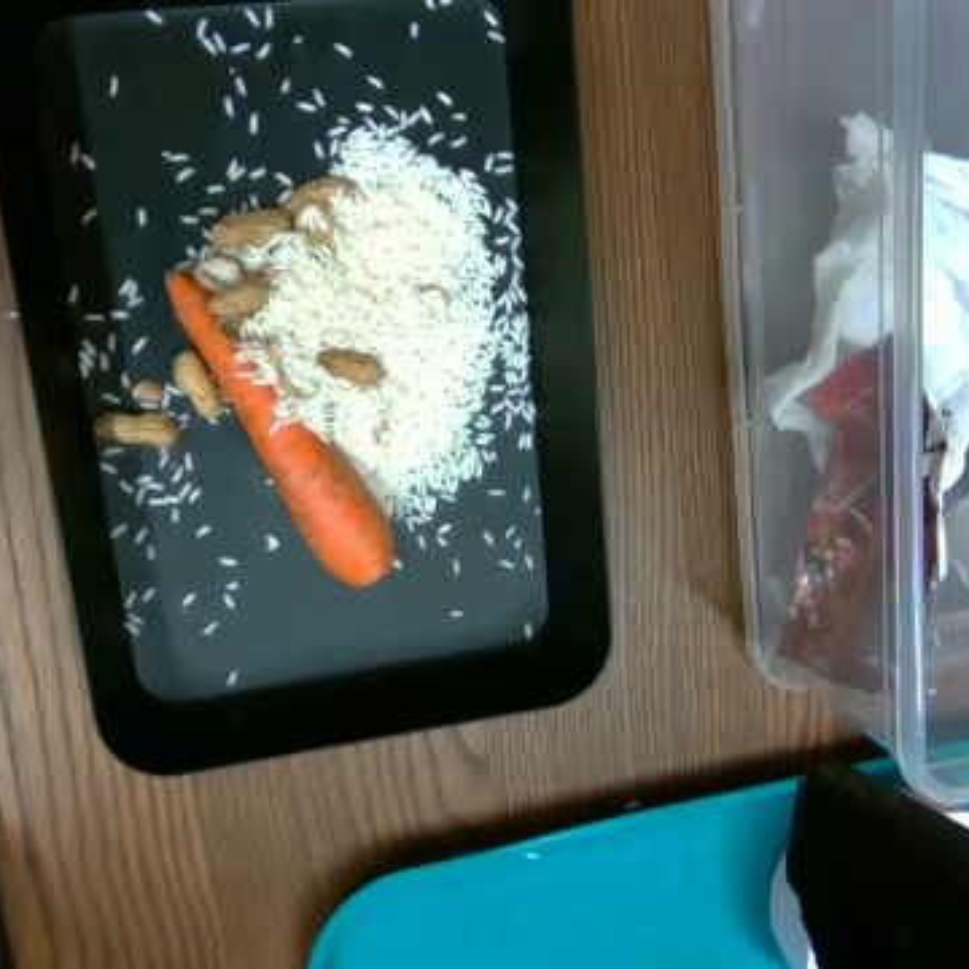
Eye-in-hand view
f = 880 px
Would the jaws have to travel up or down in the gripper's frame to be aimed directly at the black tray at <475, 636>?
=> Down.
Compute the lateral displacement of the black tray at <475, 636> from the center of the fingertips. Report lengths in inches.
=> Right by 1.5 inches.
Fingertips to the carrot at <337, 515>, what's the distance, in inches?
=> 8.6 inches.
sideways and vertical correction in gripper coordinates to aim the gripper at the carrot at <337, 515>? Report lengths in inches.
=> Left by 0.6 inches, down by 2.9 inches.
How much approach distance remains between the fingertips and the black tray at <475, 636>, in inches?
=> 8.7 inches.
